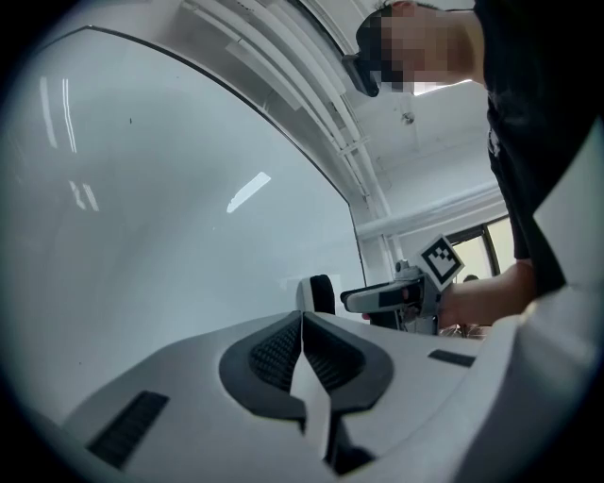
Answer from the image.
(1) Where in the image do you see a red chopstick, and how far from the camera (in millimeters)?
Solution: can't see any red chopstick
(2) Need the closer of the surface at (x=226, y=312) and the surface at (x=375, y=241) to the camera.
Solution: surface at (x=226, y=312)
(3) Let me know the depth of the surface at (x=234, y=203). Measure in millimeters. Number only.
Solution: 189
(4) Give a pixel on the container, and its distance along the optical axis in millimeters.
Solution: can't see any container
